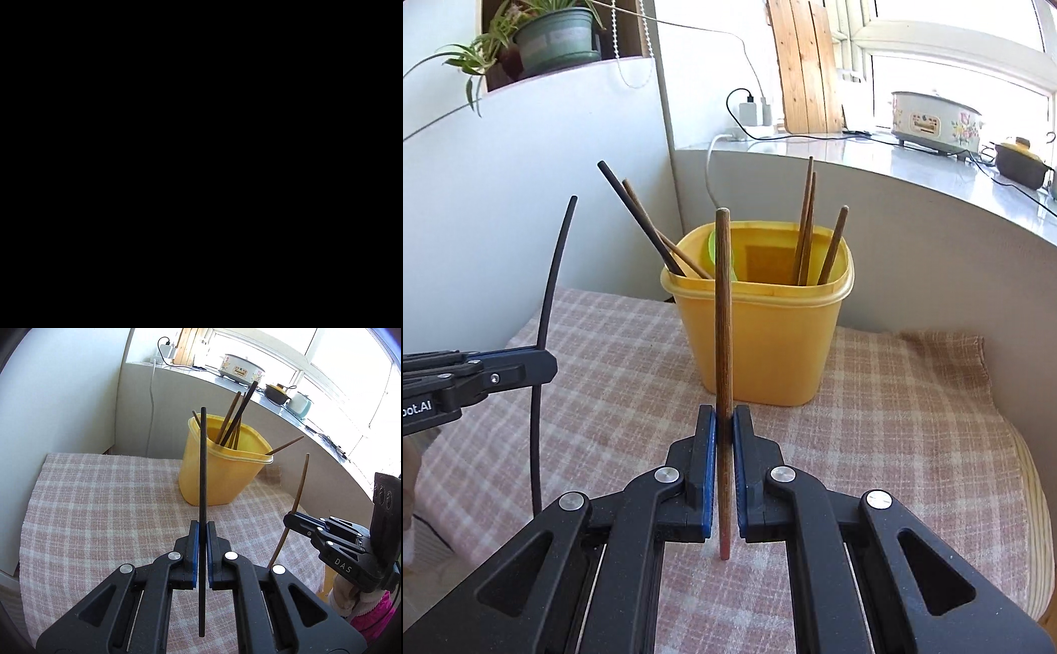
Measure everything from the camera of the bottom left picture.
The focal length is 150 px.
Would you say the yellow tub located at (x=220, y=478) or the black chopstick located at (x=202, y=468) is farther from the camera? The yellow tub is more distant.
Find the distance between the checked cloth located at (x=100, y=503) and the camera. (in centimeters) 22.4cm.
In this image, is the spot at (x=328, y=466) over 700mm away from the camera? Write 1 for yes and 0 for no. 0
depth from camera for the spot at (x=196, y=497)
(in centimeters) Roughly 28.8cm.
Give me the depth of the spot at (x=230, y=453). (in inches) Roughly 8.6in.
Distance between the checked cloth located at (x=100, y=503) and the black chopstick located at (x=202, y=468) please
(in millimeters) Around 206mm.
